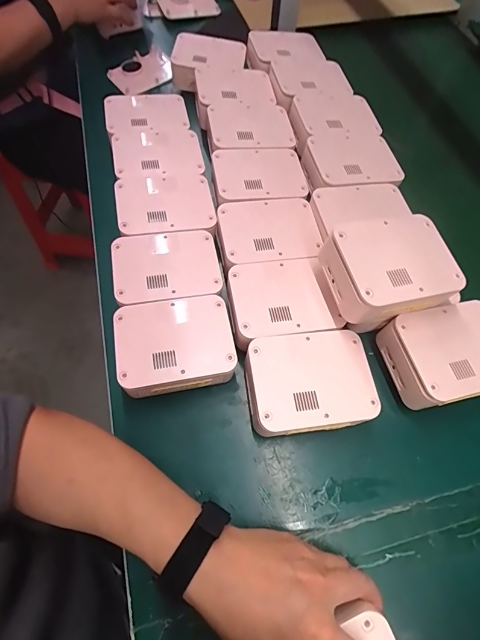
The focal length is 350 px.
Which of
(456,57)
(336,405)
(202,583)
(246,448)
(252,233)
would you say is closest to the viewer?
(202,583)

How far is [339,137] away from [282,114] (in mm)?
102

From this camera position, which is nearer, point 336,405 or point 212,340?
point 336,405

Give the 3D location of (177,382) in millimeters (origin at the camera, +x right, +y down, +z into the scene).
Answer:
(-66, 66, 367)

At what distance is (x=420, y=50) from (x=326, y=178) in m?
0.574

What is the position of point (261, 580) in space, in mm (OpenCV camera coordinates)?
(16, 191, 252)

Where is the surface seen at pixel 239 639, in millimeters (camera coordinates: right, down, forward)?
(-1, 223, 241)

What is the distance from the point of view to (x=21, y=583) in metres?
0.271

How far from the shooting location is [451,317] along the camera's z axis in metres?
0.383

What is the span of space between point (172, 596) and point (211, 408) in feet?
0.580

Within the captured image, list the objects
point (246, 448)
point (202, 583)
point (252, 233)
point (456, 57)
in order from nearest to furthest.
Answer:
point (202, 583), point (246, 448), point (252, 233), point (456, 57)

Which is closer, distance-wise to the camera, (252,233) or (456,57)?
(252,233)

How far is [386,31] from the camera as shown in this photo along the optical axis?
2.468ft

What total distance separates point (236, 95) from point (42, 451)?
22.18 inches

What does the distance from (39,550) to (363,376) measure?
35.2 centimetres

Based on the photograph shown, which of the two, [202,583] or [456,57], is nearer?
[202,583]

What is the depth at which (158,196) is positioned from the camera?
1.552 ft

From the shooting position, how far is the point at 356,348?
1.238 ft

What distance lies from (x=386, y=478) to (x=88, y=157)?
2.172 feet

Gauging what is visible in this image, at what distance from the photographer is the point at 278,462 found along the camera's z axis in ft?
1.229

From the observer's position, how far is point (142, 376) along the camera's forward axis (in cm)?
35.8

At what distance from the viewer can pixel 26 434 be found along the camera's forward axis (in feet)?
0.979

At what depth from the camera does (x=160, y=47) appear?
0.716 metres
